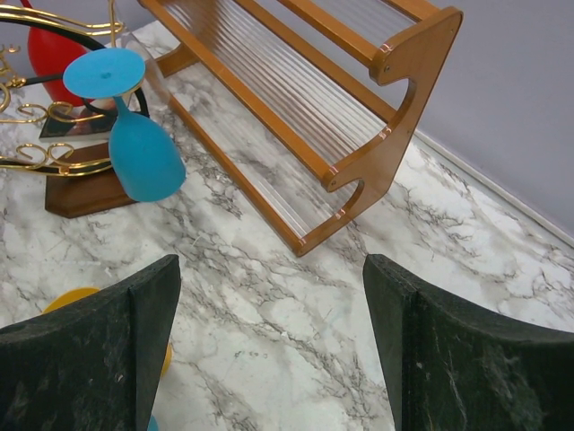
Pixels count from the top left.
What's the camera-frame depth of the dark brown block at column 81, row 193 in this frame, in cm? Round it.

57 centimetres

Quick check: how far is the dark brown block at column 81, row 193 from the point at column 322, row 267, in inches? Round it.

16 inches

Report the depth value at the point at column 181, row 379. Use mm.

445 millimetres

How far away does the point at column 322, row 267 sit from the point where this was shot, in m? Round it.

0.52 metres

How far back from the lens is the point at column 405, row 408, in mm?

102 millimetres

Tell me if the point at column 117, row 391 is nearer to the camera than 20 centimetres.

Yep

